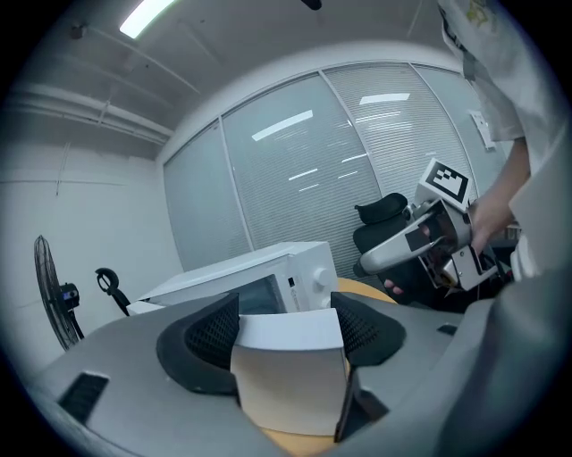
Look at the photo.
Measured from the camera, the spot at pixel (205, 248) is 1.240 meters away.
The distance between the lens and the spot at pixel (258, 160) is 1.033 meters.
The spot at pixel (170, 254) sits 1.292 meters from the camera.
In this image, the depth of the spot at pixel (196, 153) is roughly 1.197 meters.
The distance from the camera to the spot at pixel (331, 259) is 0.305 meters.
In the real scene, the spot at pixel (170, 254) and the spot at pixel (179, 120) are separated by 1.778 meters, point to point.
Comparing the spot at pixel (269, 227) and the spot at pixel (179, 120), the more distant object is the spot at pixel (179, 120).
